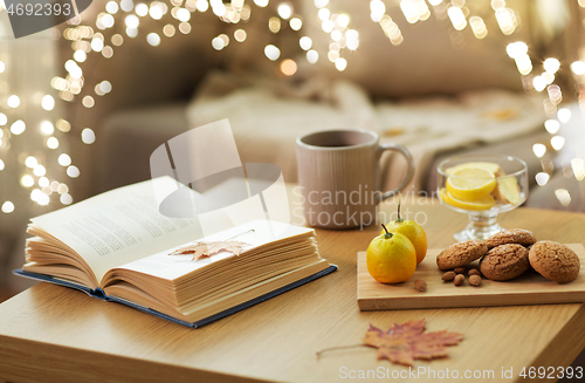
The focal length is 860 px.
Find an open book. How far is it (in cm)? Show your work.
Pixel: (151, 267)
Edge pixels: (27, 244), (334, 269)
Size in the image = √((334 − 27)² + (269 − 244)²) = 308 px
Physical size ≈ 28.5 cm
Depth = focal length × physical size / size in the image = 860 × 28.5 / 308 = 79.6 cm
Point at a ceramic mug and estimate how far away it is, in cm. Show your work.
Pixel: (344, 177)
Edge pixels: (309, 224), (376, 134)
Size in the image = √((376 − 309)² + (224 − 134)²) = 112 px
Physical size ≈ 11.9 cm
Depth = focal length × physical size / size in the image = 860 × 11.9 / 112 = 91.4 cm
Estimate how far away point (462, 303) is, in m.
0.736
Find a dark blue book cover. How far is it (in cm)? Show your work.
Pixel: (165, 316)
Edge pixels: (13, 272), (336, 269)
Size in the image = √((336 − 13)² + (272 − 269)²) = 323 px
Physical size ≈ 29.7 cm
Depth = focal length × physical size / size in the image = 860 × 29.7 / 323 = 79.1 cm
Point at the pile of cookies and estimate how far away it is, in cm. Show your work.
Pixel: (513, 257)
Edge pixels: (440, 253), (579, 261)
Size in the image = √((579 − 440)² + (261 − 253)²) = 139 px
Physical size ≈ 12.1 cm
Depth = focal length × physical size / size in the image = 860 × 12.1 / 139 = 74.9 cm
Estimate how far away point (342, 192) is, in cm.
91.5
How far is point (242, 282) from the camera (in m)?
0.768
